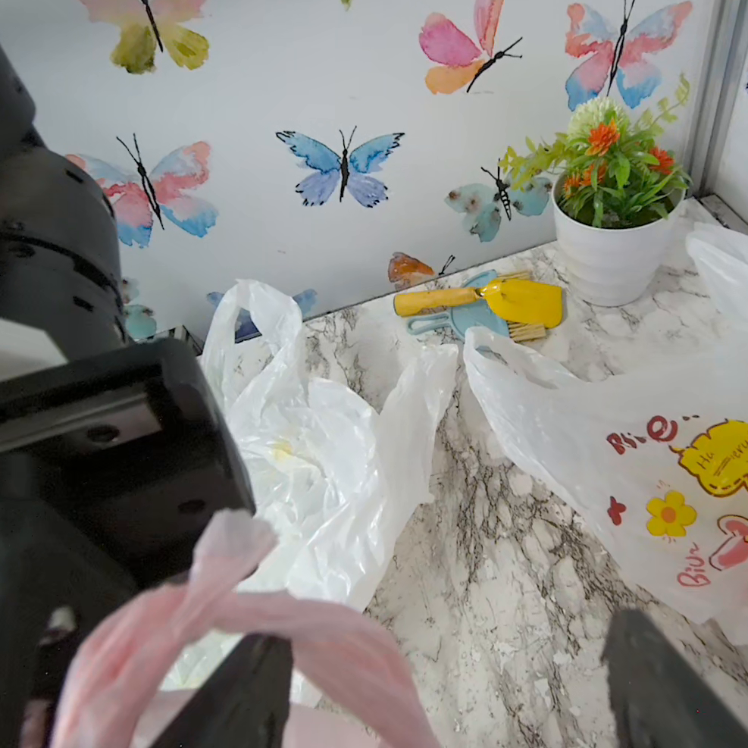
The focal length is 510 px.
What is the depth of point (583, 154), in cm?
45.9
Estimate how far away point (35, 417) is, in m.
0.10
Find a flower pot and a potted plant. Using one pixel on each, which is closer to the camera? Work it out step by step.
Flower pot: pixel (611, 260), depth ≈ 51.3 cm
Potted plant: pixel (621, 188), depth ≈ 45.6 cm
Comparison: 45.6 < 51.3
Closer to the camera: potted plant
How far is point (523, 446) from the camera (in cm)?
42.0
